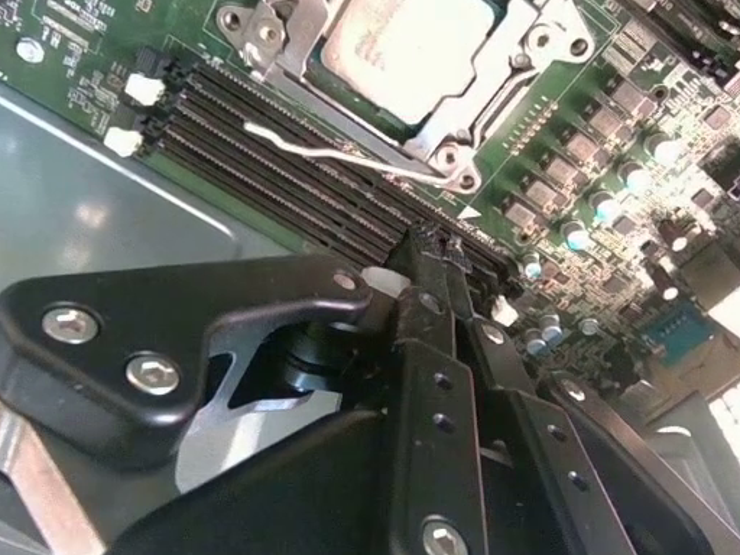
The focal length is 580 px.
[request] Measure pixel column 353, row 286 to the dull silver-grey square cpu at column 402, row 29, straight line.
[reply] Straight line: 0.099 m.
[request] Taking depth into account, what's the distance between pixel column 609, row 333 and the thin grey metal cpu cover at column 312, row 7?
[reply] Roughly 0.170 m in a straight line.
[request] What's the range from the camera to pixel column 114, row 499?
[reply] 0.065 m.
[request] Looking at this photo, is the thin grey metal cpu cover at column 312, row 7 or pixel column 81, row 531 farther from where the picture was taken?
[reply] the thin grey metal cpu cover at column 312, row 7
